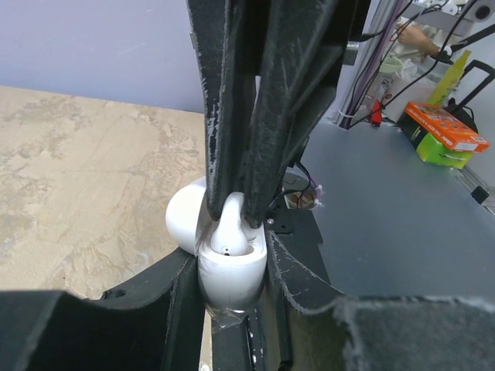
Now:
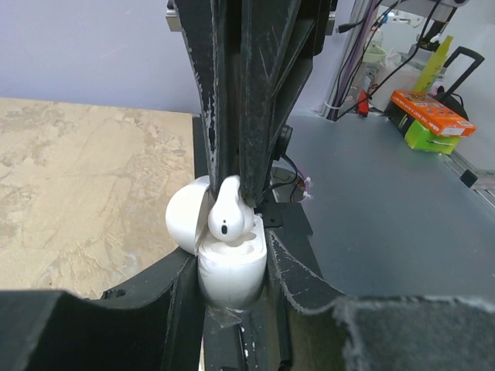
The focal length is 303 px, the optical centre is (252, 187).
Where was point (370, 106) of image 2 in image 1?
[382, 116]
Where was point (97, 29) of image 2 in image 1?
[118, 26]
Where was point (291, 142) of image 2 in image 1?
[306, 150]
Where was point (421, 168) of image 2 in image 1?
[432, 181]
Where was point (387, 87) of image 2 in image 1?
[401, 98]
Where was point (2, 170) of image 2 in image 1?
[20, 161]
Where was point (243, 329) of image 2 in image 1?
[251, 335]
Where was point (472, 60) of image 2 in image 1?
[487, 74]
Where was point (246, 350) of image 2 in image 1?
[254, 356]
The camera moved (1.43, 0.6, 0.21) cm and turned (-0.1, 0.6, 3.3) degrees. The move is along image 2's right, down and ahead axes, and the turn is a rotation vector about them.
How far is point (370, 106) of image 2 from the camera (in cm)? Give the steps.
In image 1: (382, 116)
Lens distortion: small
Corrected for the turn = (382, 116) rotated by (0.1, -0.6, -3.3) degrees = (374, 109)
Disparity in x = 374 − 370 = 4 px, too small to triangulate
Depth by eye ≈ 82.1 cm
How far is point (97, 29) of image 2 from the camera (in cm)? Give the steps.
In image 1: (118, 26)
Lens distortion: small
Corrected for the turn = (118, 26) rotated by (0.1, -0.6, -3.3) degrees = (105, 33)
Disparity in x = 105 − 97 = 8 px, too small to triangulate
Depth by eye ≈ 56.1 cm
